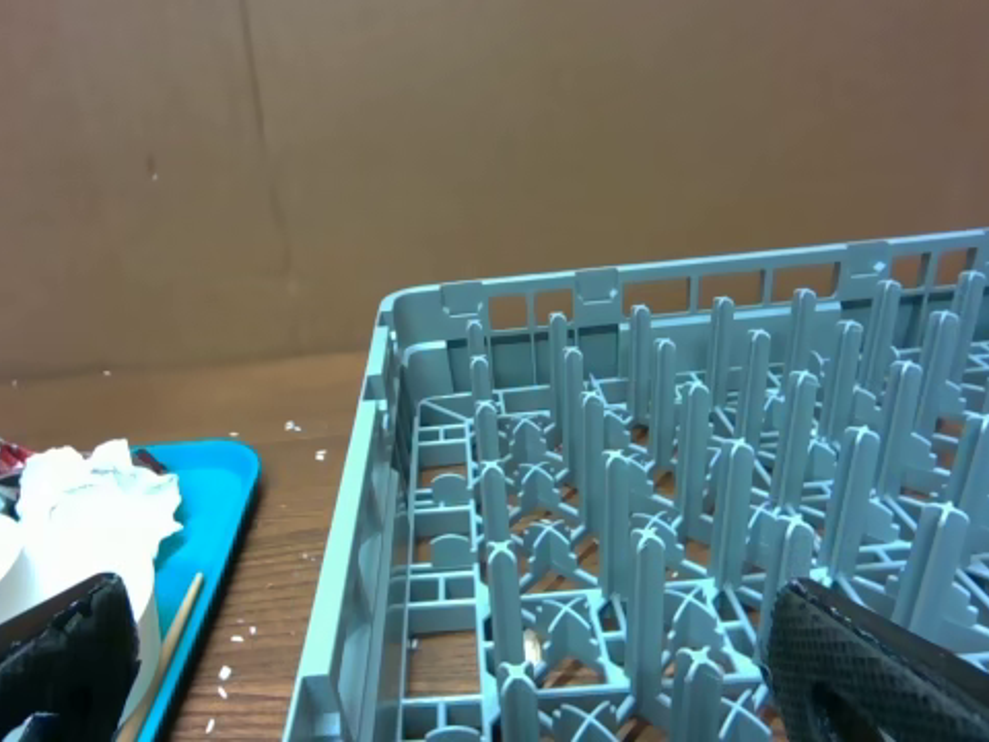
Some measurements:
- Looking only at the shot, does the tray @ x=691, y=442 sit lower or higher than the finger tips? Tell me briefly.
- In the shot, the tray @ x=691, y=442 appears higher than the finger tips.
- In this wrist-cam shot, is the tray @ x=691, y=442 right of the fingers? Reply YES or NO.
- YES.
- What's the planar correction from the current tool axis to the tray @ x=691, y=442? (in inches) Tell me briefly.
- It's 4.7 inches to the right and 4.0 inches down.
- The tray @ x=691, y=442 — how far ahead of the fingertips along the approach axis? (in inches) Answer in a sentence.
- The tray @ x=691, y=442 lies ahead of the gripper tips, along the gripper axis, by 8.6 inches.
